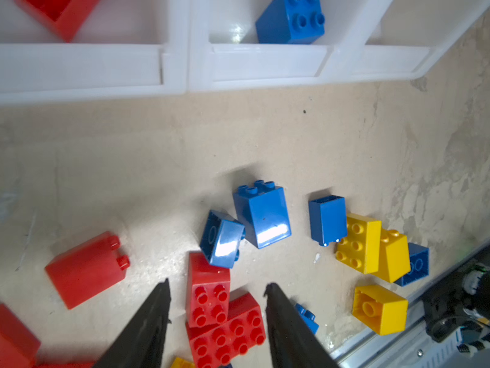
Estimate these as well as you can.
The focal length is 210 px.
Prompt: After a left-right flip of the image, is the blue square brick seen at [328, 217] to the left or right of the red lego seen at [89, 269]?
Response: left

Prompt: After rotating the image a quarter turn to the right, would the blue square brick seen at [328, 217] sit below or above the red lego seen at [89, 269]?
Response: below

